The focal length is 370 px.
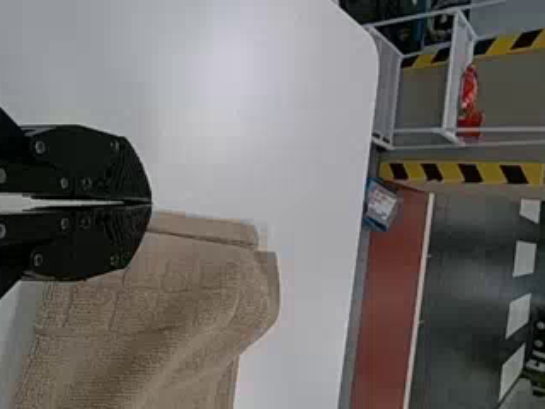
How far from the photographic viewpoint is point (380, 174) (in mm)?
2146

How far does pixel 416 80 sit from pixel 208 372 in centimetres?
209.7

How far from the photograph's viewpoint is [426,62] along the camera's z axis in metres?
1.999

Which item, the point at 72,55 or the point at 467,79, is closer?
the point at 72,55

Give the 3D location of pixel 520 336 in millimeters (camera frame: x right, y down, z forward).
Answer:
(4296, 2288, 6313)

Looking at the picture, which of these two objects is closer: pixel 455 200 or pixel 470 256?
pixel 455 200

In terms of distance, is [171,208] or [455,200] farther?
[455,200]

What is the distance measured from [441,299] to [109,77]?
3473 mm

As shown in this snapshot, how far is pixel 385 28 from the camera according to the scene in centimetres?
201.6

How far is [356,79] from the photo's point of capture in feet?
1.420

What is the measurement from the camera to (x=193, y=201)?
28.8 centimetres

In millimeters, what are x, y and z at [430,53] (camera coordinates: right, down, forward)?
(859, -822, 1988)

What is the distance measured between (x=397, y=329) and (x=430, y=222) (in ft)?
2.820

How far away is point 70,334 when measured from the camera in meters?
0.219

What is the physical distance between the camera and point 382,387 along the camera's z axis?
8.217ft

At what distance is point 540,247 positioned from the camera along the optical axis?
7.233m

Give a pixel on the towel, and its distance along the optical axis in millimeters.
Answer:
(160, 324), 261 millimeters

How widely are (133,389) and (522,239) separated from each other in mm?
6822
